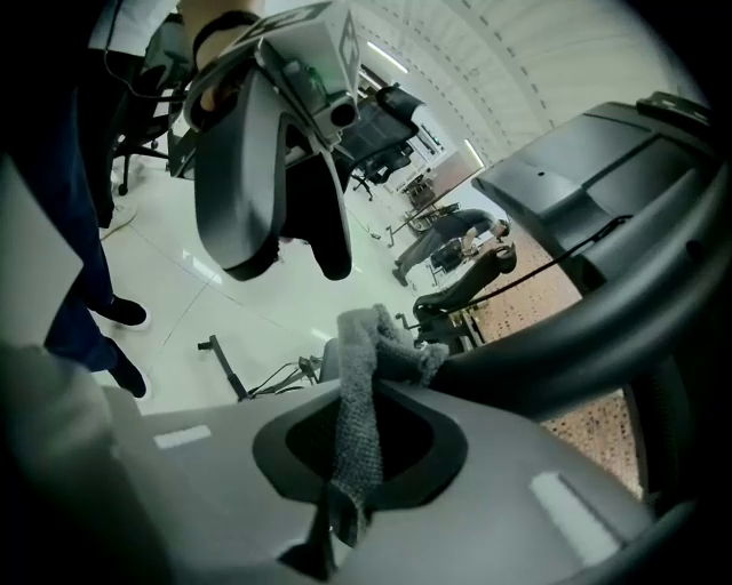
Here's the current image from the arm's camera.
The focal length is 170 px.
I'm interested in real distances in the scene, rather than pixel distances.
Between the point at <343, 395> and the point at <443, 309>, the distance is 1.275 m.
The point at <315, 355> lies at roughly 0.910 m from the camera.
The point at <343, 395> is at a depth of 0.084 m.
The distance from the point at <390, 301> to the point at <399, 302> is 0.177 m.
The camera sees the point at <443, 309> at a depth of 1.220 m.
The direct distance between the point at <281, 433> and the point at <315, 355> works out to 0.951 m.
